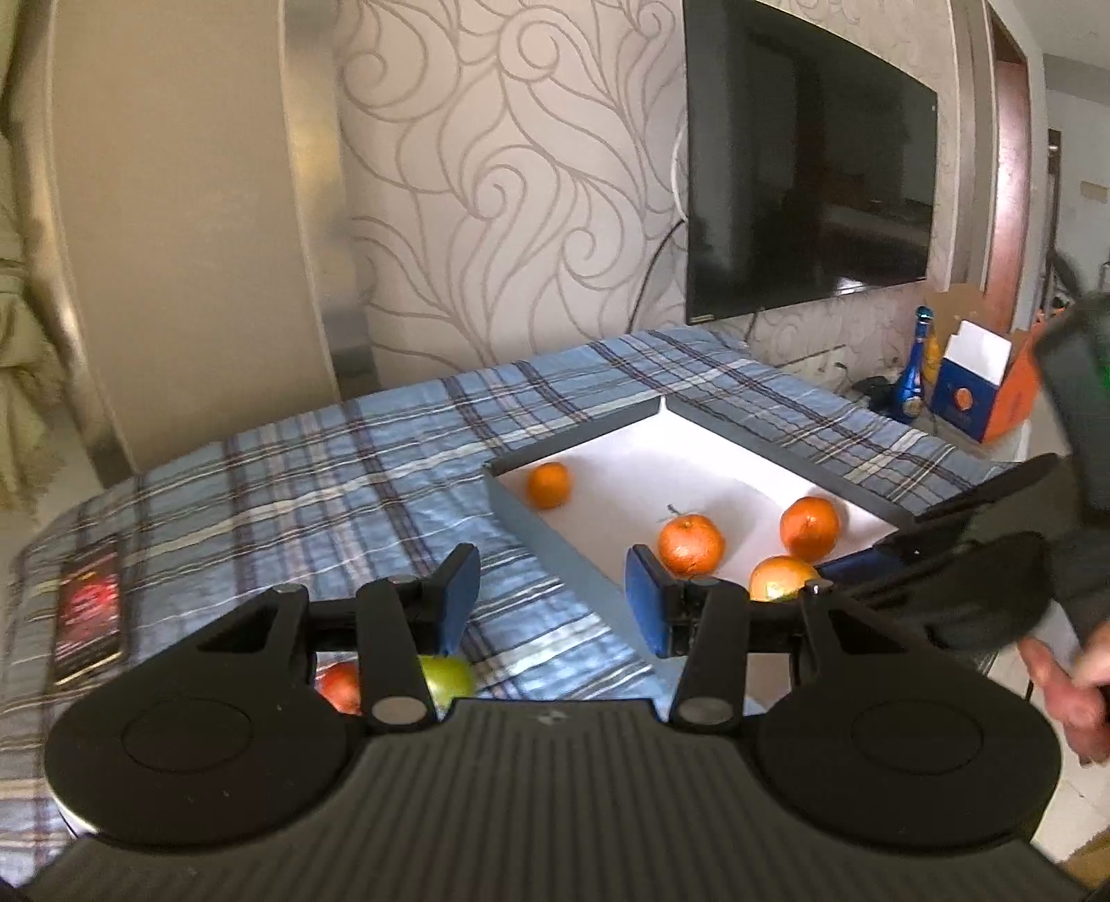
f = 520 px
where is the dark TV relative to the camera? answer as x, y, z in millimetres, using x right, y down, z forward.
(456, -525, 726)

